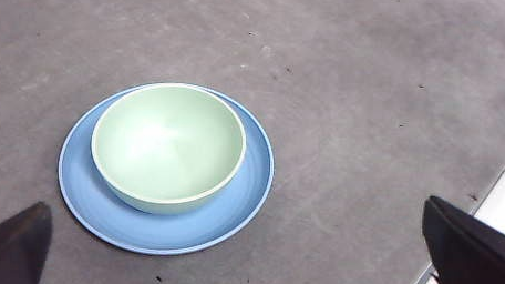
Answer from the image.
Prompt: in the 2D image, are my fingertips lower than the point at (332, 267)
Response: No.

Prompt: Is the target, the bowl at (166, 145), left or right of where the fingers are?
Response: Left, that's it.

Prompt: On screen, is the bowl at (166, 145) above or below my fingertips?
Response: The bowl at (166, 145) appears above the fingertips in the image.

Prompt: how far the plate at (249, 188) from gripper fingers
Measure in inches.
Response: That's about 14.4 in.

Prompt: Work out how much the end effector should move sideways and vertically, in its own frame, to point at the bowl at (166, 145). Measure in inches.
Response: It's 3.0 in left and 6.3 in down.

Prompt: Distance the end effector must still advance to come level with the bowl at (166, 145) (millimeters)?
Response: Approx. 359 mm.

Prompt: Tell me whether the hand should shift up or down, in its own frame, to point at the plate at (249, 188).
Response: It's down.

